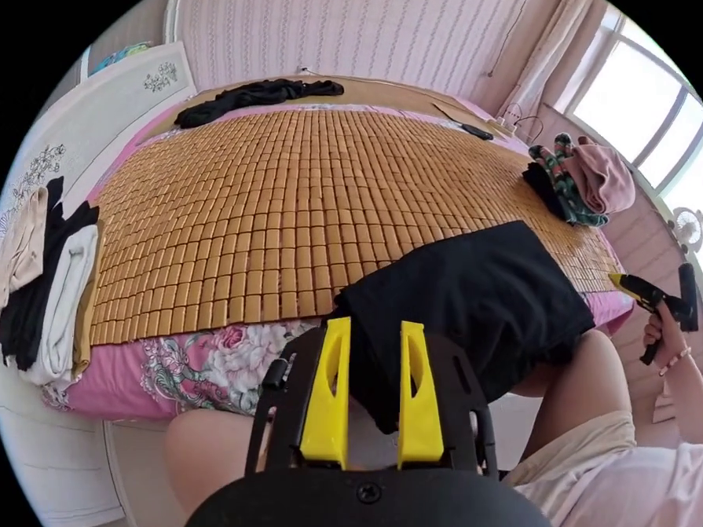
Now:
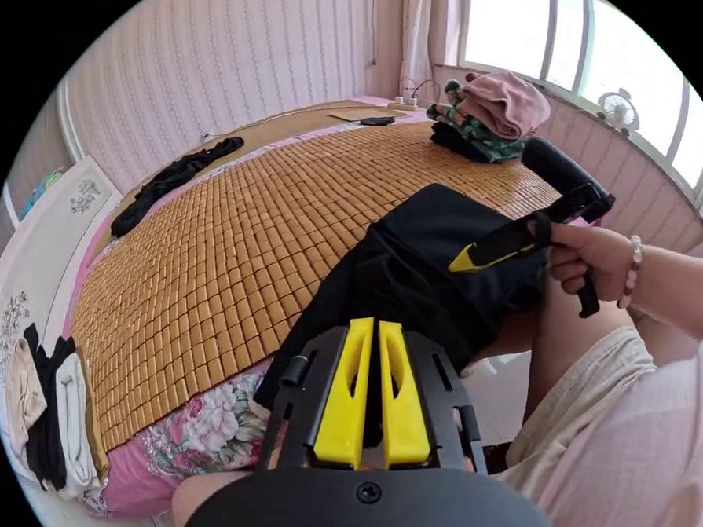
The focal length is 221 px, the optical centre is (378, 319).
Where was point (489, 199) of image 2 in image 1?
[557, 254]
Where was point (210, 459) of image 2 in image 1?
[228, 399]
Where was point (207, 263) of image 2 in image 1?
[287, 192]
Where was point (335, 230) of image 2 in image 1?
[427, 220]
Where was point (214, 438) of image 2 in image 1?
[245, 378]
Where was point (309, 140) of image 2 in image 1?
[411, 119]
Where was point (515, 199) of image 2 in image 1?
[574, 263]
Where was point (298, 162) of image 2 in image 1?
[400, 137]
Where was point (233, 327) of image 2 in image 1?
[303, 269]
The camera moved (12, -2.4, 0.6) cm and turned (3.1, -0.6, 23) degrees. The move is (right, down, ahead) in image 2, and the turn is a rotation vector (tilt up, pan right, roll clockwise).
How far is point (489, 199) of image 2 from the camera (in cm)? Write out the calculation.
Same point in image 1: (557, 254)
Lens distortion: too large to triangulate
Depth ≈ 53.8 cm
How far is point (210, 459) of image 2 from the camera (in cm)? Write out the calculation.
Same point in image 1: (228, 399)
Lens distortion: too large to triangulate
Depth ≈ 24.9 cm
